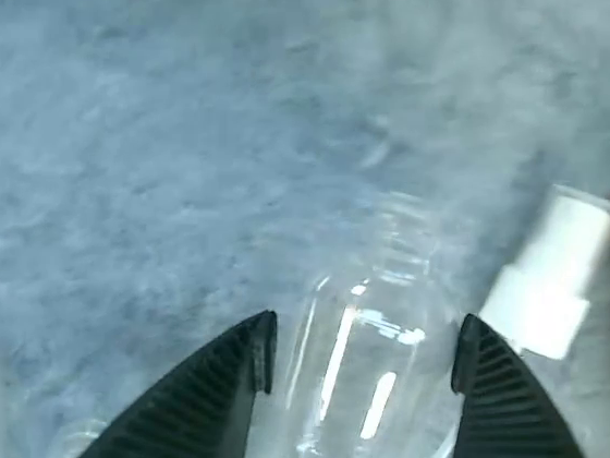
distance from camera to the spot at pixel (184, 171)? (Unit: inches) approximately 5.3 inches
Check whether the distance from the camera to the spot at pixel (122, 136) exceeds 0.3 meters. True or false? false
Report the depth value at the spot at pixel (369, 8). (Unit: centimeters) approximately 12.3 centimeters
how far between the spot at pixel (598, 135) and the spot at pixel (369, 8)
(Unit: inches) approximately 2.7 inches
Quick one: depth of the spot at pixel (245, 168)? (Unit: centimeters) approximately 13.5 centimeters
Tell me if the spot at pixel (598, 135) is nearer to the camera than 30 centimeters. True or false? true
